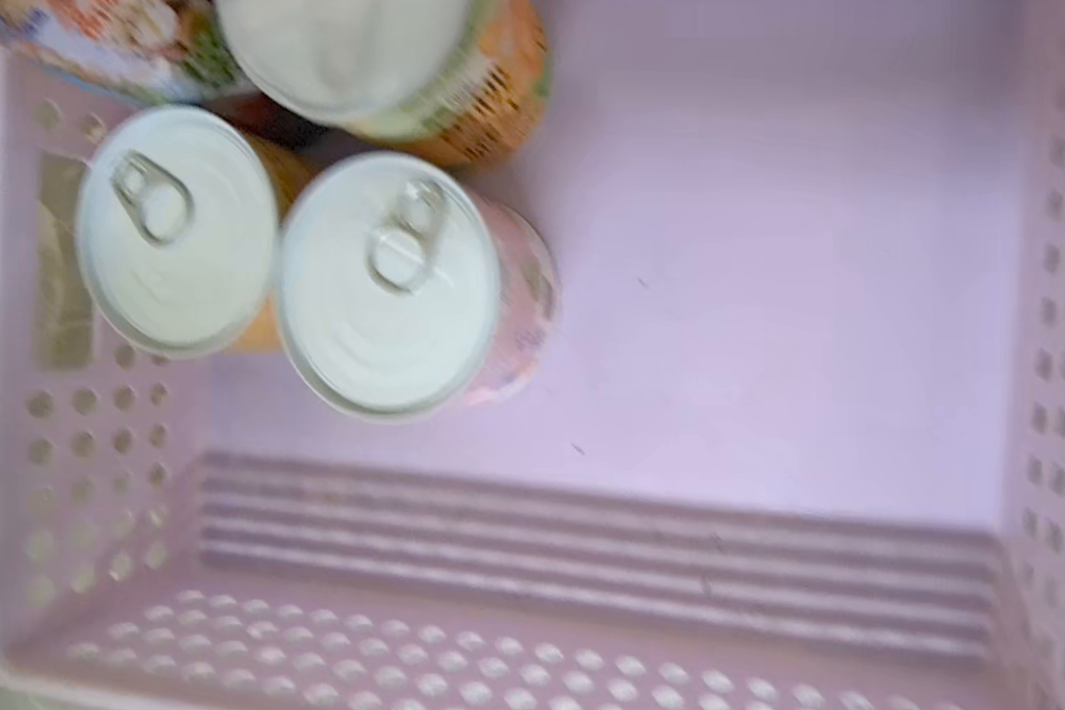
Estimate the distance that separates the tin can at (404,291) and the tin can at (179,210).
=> My estimate is 0.084 m.
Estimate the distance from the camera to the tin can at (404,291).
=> 0.216 m, roughly.
